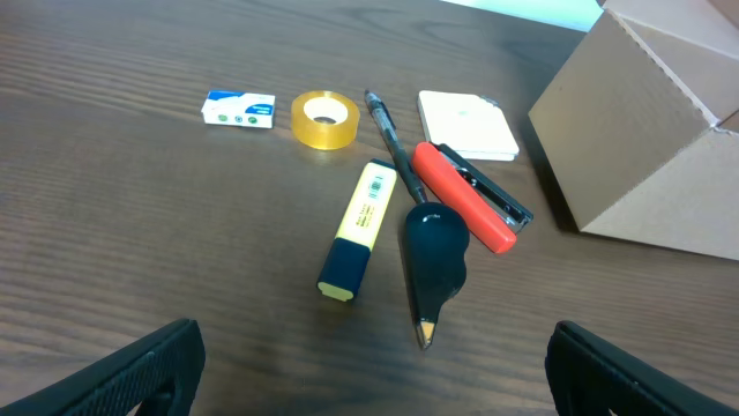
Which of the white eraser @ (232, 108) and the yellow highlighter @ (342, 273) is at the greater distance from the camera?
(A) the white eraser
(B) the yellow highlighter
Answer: (A) the white eraser
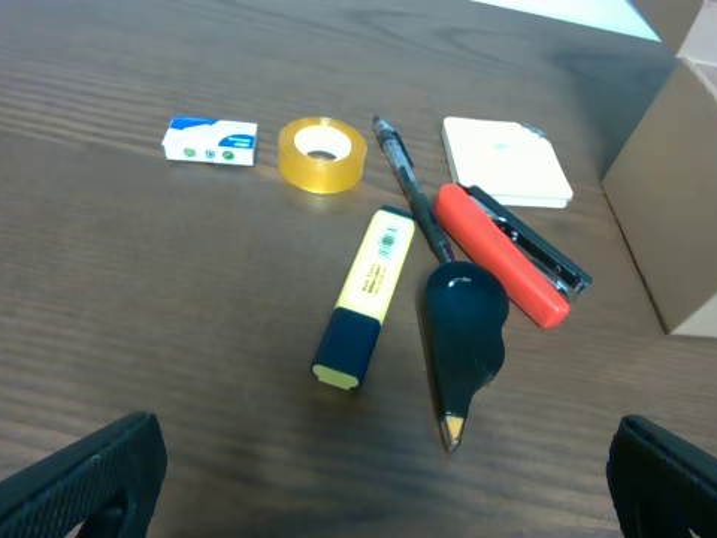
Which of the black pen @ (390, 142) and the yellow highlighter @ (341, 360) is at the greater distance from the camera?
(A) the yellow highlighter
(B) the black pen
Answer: (B) the black pen
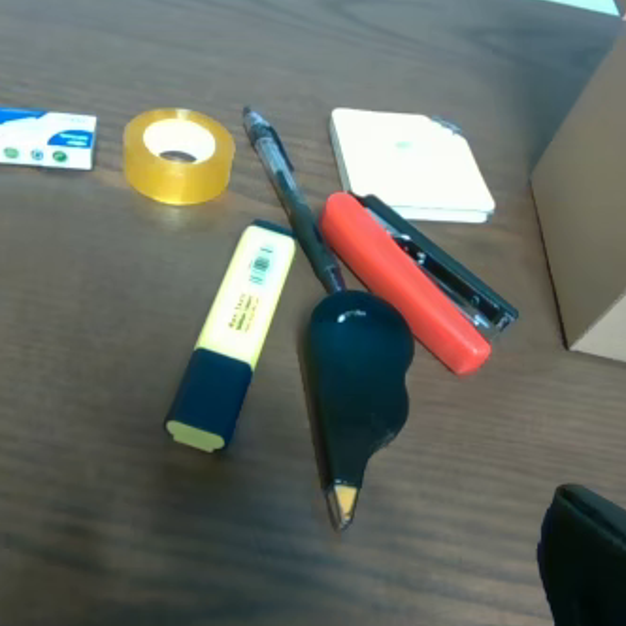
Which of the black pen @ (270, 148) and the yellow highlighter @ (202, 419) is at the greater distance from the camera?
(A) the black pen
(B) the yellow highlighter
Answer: (A) the black pen
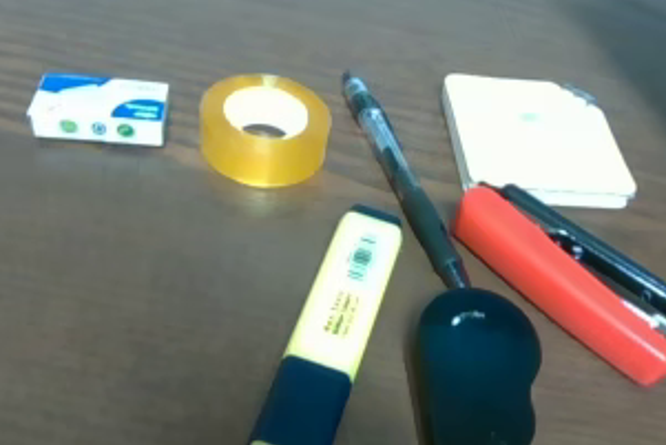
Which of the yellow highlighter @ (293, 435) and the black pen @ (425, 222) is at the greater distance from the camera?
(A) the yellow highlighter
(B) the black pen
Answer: (B) the black pen
